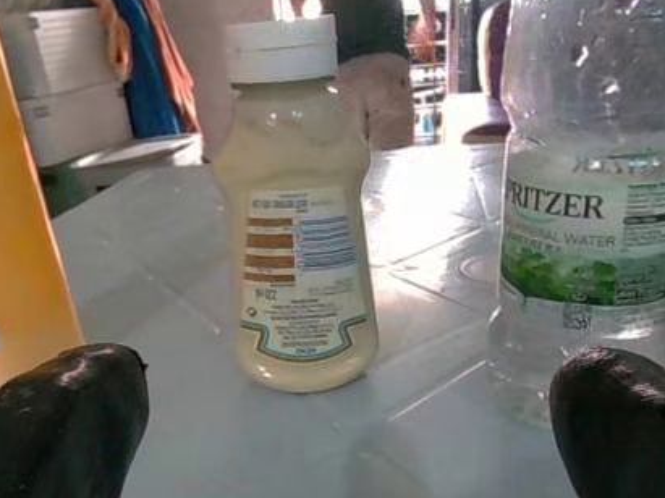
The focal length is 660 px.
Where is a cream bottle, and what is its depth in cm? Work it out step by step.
Location: (296, 207)
Edges: (278, 21), (313, 391)
Size in pixels = sqrt((313 - 278)^2 + (391 - 21)^2) = 372 px
Real size ≈ 13.7 cm
Distance from the camera = focal length * real size / size in pixels = 660 * 13.7 / 372 = 24.3 cm
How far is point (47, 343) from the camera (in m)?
0.297
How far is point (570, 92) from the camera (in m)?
0.186
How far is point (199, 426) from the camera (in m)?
0.268
